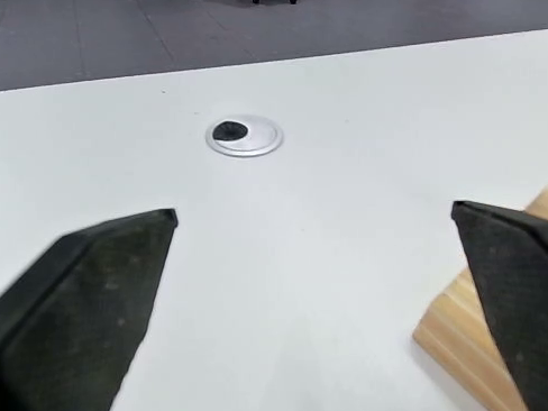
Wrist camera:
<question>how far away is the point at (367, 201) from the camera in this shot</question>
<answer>0.225 metres</answer>
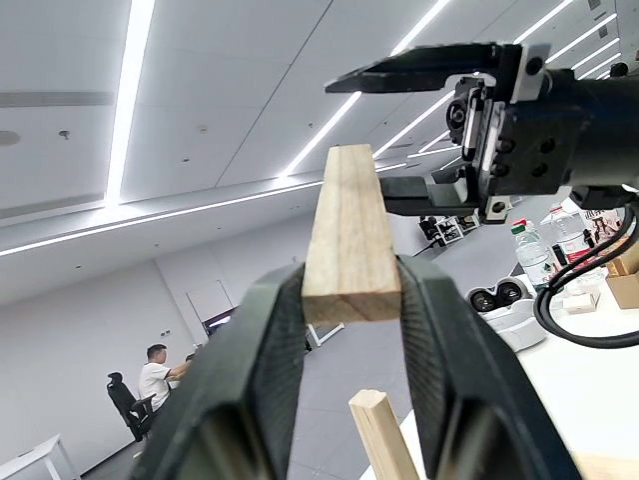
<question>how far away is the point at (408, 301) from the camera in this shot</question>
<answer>0.080 metres</answer>
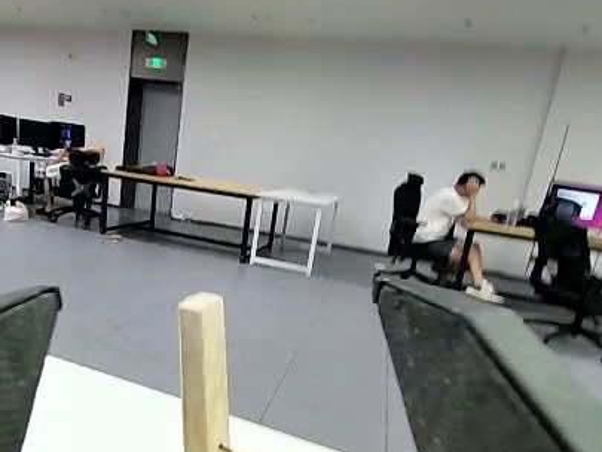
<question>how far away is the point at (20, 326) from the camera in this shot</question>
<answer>0.074 metres</answer>
